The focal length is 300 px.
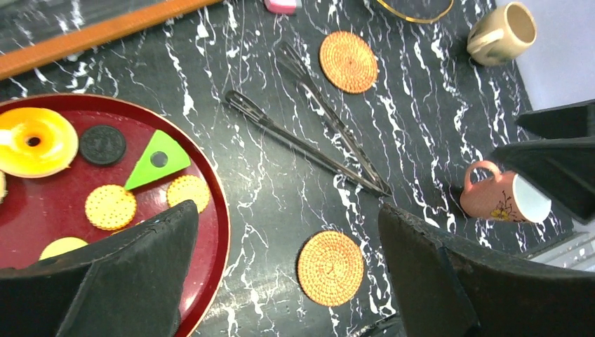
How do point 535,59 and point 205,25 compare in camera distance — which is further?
point 535,59

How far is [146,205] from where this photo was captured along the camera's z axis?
0.342 meters

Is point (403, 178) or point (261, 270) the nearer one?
point (261, 270)

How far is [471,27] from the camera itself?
2.088 feet

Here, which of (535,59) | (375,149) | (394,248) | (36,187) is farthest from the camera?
(535,59)

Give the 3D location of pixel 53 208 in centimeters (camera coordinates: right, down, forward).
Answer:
(-24.7, 3.9, 31.0)

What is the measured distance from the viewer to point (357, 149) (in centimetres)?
46.4

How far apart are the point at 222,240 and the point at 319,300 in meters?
0.152

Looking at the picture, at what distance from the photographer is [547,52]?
25.58 inches

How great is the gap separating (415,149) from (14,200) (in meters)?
0.537

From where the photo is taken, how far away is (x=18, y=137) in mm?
284

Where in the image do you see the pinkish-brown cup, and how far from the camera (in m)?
(504, 199), 0.441 m

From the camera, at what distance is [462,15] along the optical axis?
2.079 feet

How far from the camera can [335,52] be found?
0.484m

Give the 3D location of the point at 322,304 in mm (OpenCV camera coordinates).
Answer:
(40, 173, 394)

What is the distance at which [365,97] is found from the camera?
494mm

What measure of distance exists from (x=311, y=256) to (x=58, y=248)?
280 mm

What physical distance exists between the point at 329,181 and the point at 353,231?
0.261ft
